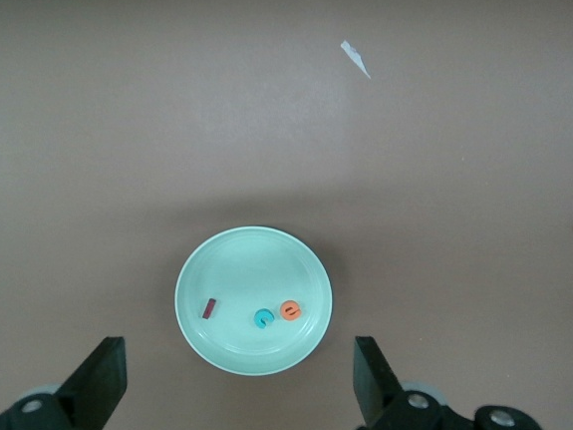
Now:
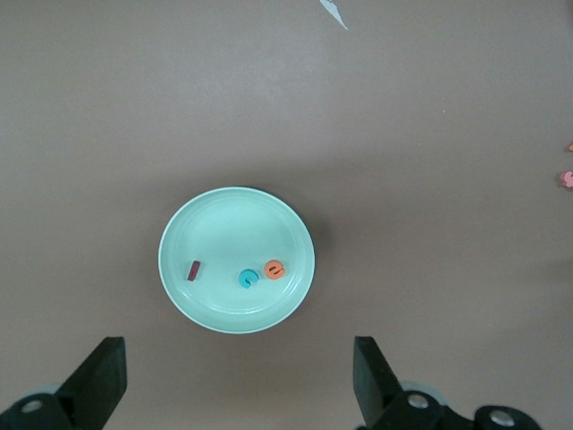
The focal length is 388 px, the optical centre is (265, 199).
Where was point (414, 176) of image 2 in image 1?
[432, 220]
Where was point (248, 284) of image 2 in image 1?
[263, 324]
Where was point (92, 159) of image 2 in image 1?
[114, 193]
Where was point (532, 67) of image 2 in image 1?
[548, 119]
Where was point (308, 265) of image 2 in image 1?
[325, 308]
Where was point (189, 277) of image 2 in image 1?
[204, 315]
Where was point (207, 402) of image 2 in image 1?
out of view
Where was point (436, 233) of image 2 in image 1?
[454, 279]
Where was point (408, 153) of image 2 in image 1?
[426, 198]
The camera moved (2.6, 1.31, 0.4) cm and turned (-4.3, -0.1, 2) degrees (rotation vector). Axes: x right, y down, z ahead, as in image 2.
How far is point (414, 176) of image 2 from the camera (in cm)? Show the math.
Match in image 1: (432, 220)
Lens distortion: small
Without the rotation = (432, 220) rotated by (4.3, 0.1, -2) degrees = (433, 185)
Disparity in x = 433 - 414 = 19 px
Pixels from centre = 433 - 265 = 168 px
Depth = (focal length * move right - pixels from centre * move ahead) / disparity = (388 * 2.6 - 168 * 0.4) / 19 = (1008.8 - 67.2) / 19 = 941.6 / 19 = 49.6 cm
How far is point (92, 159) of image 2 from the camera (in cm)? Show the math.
Match in image 1: (114, 193)
Lens distortion: small
Without the rotation = (114, 193) rotated by (4.3, 0.1, -2) degrees = (114, 169)
Disparity in x = 114 - 92 = 22 px
Pixels from centre = 114 - 265 = -151 px
Depth = (focal length * move right - pixels from centre * move ahead) / disparity = (388 * 2.6 - (-151) * 0.4) / 22 = (1008.8 - (-60.4)) / 22 = 1069.2 / 22 = 48.6 cm
